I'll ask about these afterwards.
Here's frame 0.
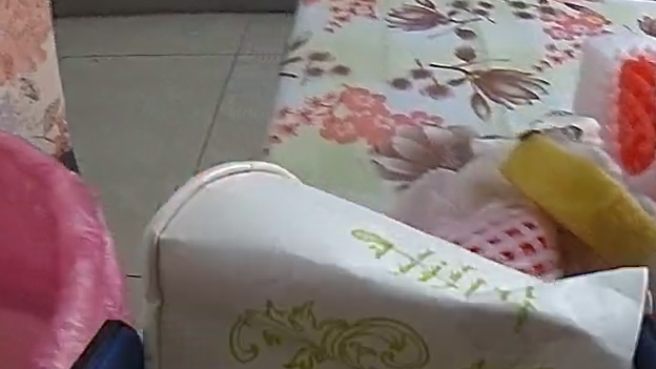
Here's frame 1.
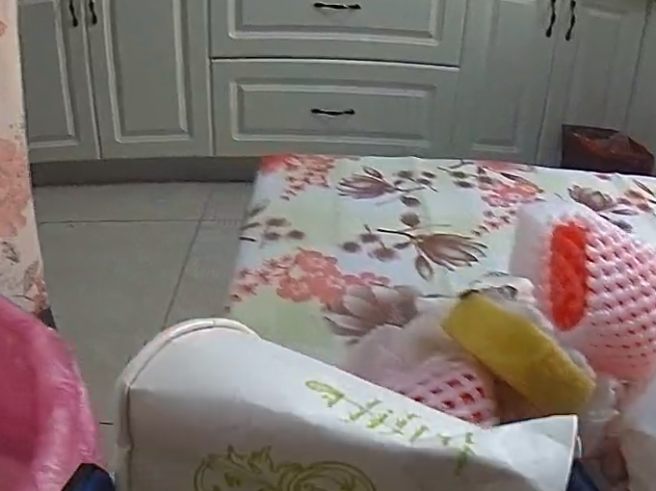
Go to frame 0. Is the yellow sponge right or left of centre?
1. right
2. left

1

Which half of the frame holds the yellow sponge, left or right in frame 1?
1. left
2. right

2

